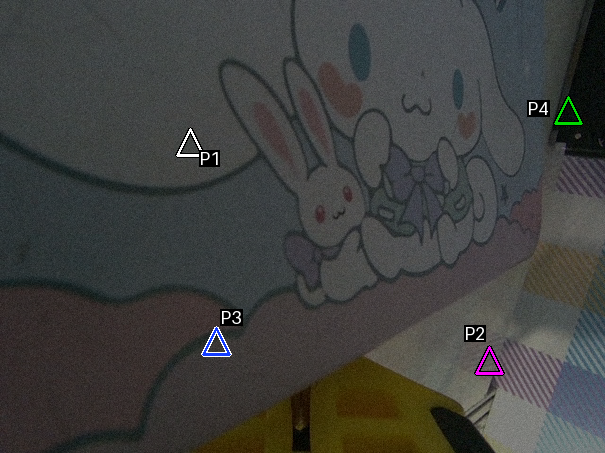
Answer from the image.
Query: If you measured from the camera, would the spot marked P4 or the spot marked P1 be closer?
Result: The spot marked P1.
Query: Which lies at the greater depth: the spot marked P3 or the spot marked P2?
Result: The spot marked P2.
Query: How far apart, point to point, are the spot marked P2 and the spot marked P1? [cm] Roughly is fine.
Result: Approximately 63 centimetres.
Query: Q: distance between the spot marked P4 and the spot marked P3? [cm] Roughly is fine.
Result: Approximately 55 centimetres.
